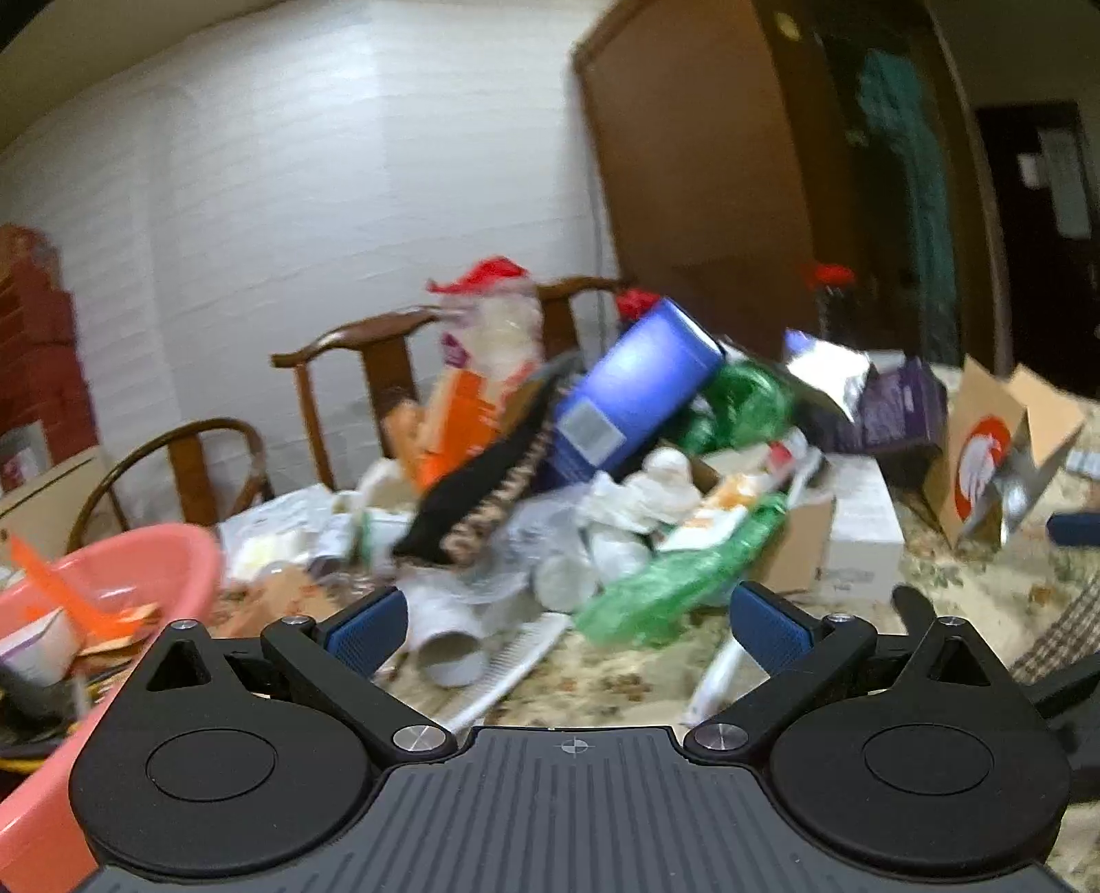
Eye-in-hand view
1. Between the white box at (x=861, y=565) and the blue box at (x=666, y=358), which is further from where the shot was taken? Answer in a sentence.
The blue box is the farther one.
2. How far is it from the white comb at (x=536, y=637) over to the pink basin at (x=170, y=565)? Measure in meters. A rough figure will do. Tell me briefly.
Around 0.25 m.
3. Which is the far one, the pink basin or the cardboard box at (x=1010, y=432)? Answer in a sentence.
The more distant is the pink basin.
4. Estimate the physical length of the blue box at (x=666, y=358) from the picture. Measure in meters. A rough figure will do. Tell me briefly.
About 0.15 m.
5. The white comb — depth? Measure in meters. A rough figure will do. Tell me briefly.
Estimated at 0.26 m.
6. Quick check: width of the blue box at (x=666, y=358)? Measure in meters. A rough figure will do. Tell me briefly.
roughly 0.06 m
